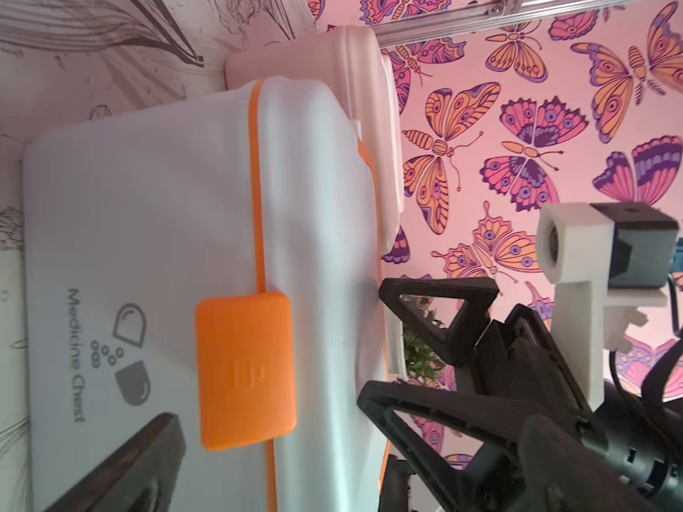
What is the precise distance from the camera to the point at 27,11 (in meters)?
0.170

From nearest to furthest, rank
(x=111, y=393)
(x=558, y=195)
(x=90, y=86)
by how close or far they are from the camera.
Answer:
(x=111, y=393) → (x=90, y=86) → (x=558, y=195)

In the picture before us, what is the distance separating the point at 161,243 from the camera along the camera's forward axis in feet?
0.459

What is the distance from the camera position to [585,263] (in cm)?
15.1

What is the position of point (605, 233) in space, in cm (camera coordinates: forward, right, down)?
(14.7, 11.6, -0.9)

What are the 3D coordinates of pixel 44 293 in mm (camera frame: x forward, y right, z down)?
(159, -131, 15)

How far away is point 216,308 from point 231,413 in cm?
3.2

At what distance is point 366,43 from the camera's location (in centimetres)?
30.8

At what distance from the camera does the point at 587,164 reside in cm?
67.5

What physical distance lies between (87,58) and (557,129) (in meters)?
0.777

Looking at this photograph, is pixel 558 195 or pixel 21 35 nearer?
pixel 21 35

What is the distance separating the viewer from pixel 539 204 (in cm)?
70.0

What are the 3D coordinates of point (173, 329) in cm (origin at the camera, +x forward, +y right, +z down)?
(14.0, -6.6, 2.7)

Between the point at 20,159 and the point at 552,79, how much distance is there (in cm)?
83.7

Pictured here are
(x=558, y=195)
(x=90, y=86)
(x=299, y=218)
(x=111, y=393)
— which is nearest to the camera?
(x=299, y=218)

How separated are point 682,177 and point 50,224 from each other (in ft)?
3.047

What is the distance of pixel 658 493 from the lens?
0.172m

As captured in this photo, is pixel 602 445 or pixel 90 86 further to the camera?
pixel 90 86

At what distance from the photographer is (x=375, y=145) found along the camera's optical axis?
12.80 inches

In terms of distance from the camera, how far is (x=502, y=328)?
232 mm

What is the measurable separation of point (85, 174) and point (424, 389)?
0.566 ft

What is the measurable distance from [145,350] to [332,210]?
3.62 inches
